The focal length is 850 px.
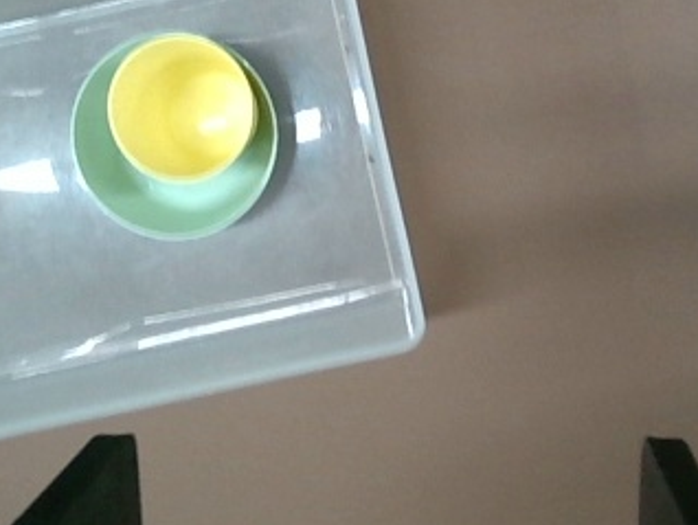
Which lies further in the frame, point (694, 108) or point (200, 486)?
point (200, 486)

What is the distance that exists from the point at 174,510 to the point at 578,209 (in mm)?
323

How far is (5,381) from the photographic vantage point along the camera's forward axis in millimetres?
570

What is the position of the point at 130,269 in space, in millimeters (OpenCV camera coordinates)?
(-137, 3, 559)

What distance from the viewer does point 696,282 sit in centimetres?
53.1

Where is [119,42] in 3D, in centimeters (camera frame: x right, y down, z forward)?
(-14.2, -13.7, 53.5)

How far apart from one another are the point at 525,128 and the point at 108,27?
0.268 m

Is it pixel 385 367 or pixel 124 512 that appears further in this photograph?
pixel 385 367

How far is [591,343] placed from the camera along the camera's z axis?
1.779 feet

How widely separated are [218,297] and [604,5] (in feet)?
1.006

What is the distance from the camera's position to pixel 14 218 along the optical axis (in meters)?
0.559

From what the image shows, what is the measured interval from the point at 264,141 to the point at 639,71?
0.780ft

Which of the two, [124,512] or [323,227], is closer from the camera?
[124,512]

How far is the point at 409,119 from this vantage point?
1.735 feet

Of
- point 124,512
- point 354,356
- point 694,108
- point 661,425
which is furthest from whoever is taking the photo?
point 661,425

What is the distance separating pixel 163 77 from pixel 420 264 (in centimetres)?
19.3

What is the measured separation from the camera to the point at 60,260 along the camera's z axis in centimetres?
56.1

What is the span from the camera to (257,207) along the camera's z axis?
0.549 m

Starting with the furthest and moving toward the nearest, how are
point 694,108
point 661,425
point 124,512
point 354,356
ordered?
point 661,425 > point 694,108 > point 354,356 > point 124,512

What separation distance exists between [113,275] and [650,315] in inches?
13.53

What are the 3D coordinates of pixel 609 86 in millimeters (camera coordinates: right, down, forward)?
(164, -110, 515)

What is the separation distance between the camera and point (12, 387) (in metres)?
0.562

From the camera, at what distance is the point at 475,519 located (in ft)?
1.858
